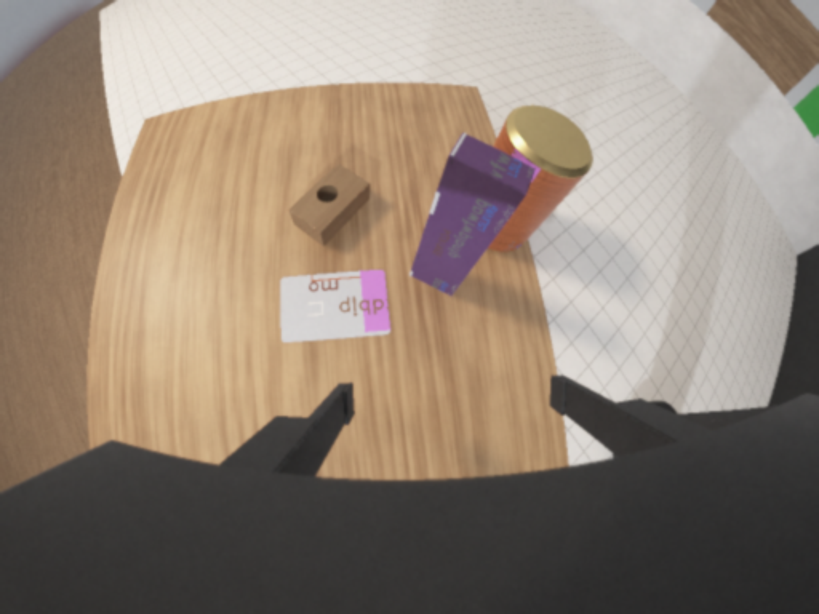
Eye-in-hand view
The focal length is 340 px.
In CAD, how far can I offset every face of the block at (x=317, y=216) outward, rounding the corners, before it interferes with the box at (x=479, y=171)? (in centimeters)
6.9
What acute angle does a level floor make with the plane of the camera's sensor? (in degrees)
18
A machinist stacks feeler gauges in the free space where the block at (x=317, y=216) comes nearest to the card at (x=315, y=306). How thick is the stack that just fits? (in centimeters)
2.5
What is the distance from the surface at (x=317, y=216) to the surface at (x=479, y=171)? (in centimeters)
15.8
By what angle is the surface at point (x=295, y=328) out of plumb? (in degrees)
90
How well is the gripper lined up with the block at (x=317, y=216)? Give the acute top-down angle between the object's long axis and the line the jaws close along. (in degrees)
53
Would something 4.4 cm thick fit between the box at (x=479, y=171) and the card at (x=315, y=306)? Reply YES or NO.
NO
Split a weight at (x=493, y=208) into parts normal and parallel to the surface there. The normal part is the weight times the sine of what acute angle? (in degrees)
0
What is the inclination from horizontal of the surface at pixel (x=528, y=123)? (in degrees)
0
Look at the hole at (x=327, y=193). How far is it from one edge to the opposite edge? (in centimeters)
1.8
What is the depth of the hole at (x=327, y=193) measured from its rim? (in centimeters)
1.5
